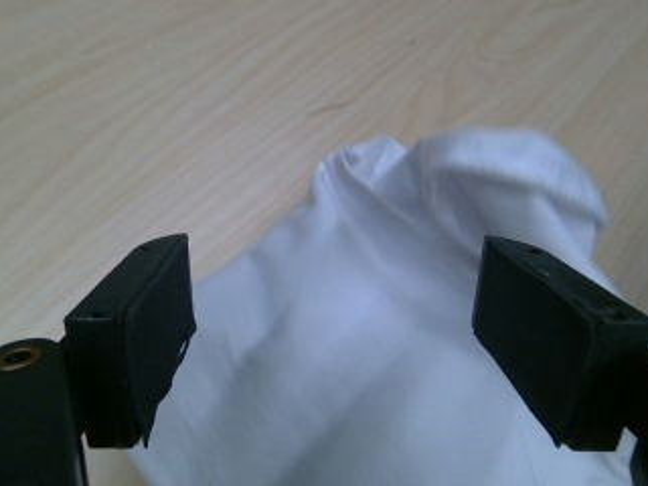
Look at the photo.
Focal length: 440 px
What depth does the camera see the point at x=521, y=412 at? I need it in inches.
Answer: Maybe 7.4 in.
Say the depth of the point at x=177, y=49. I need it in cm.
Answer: I'd say 27.2 cm.
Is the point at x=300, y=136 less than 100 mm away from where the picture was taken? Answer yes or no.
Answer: no
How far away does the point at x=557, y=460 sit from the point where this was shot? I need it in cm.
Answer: 18.0 cm, roughly.
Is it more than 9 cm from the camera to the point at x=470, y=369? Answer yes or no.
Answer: yes
